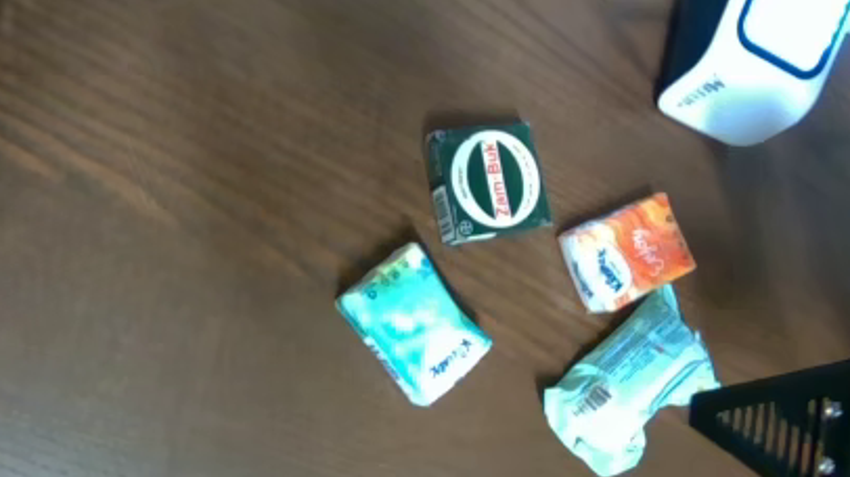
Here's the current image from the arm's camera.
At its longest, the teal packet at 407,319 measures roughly 7.6 cm.
